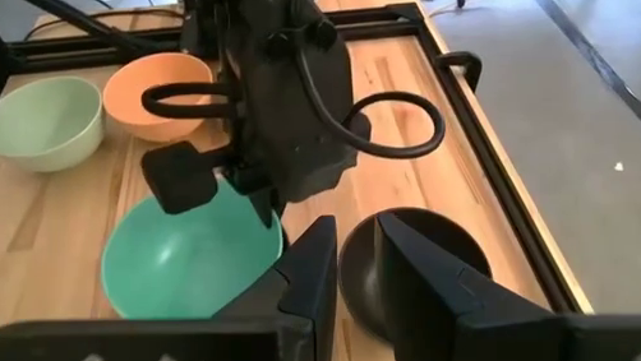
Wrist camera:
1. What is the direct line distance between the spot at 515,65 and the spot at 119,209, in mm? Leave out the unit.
2108
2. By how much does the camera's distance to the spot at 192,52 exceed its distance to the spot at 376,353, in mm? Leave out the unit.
263
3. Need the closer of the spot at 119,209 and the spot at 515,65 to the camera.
spot at 119,209
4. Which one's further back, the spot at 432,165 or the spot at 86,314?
spot at 432,165
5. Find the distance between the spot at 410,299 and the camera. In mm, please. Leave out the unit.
77
